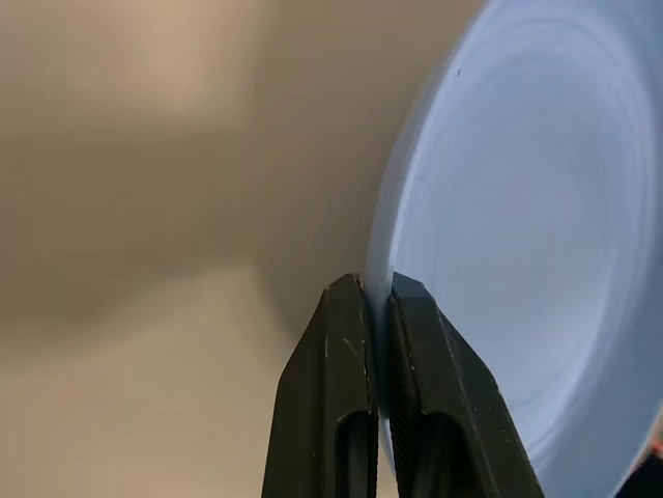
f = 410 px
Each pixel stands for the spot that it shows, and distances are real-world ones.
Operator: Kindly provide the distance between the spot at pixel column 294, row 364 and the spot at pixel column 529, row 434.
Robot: about 14.4 centimeters
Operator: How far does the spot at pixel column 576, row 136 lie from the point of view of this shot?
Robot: about 15.3 centimeters
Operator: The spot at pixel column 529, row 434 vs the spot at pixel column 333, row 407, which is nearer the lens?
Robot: the spot at pixel column 333, row 407
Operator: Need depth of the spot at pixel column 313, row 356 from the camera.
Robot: about 6.9 centimeters
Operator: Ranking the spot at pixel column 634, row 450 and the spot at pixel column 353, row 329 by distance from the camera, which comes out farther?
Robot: the spot at pixel column 634, row 450
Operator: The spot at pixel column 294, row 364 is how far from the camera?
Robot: about 6.8 centimeters
